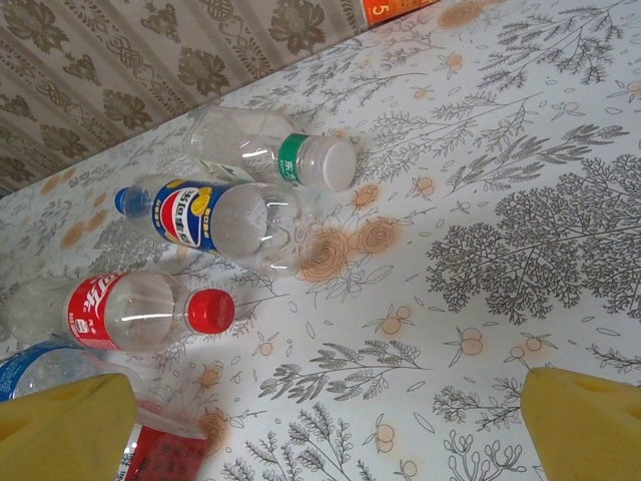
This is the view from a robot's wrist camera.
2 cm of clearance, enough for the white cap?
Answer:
No.
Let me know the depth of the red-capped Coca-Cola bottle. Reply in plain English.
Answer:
That's 27.6 cm.
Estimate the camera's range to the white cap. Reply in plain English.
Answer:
Looks like 27.8 cm.
